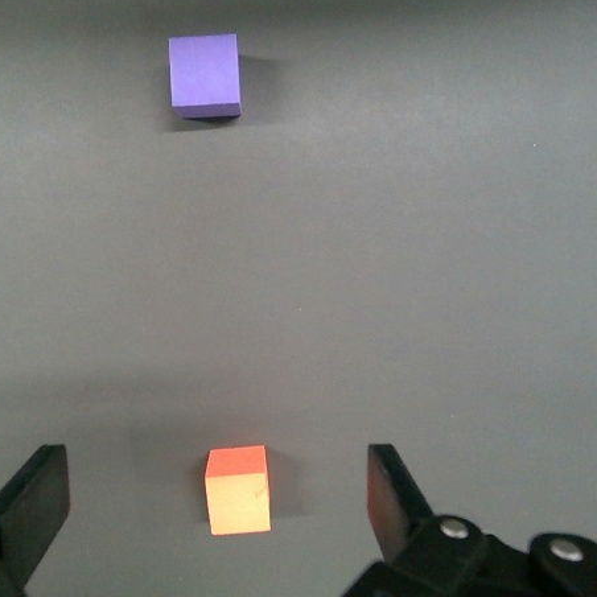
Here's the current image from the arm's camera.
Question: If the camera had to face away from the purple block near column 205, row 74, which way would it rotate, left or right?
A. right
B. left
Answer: A. right

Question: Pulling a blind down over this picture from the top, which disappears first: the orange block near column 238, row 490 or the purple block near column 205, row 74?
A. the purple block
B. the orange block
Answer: A. the purple block

